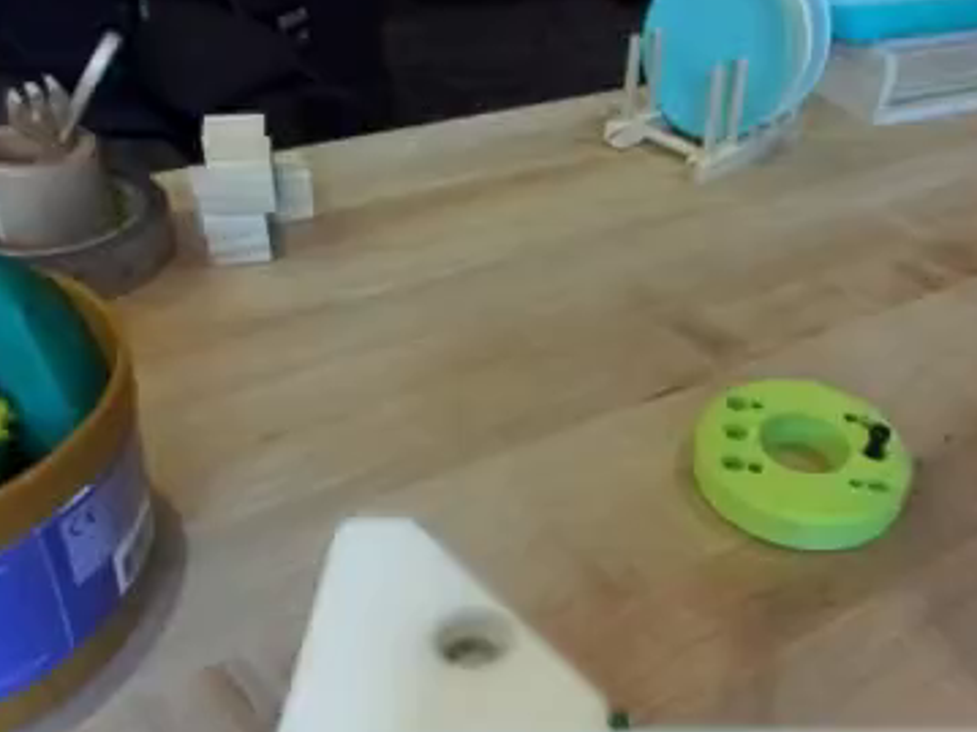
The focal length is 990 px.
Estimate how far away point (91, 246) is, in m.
0.482
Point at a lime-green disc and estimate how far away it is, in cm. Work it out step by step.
Pixel: (801, 461)
Opposite edges: (692, 465), (910, 465)
Apparent size = 910 - 692 = 218 px
True size ≈ 9.0 cm
Depth = focal length × true size / apparent size = 990 × 9.0 / 218 = 40.9 cm
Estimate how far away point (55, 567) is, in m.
0.277
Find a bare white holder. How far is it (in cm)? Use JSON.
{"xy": [730, 148], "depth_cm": 65.1}
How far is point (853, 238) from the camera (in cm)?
59.9
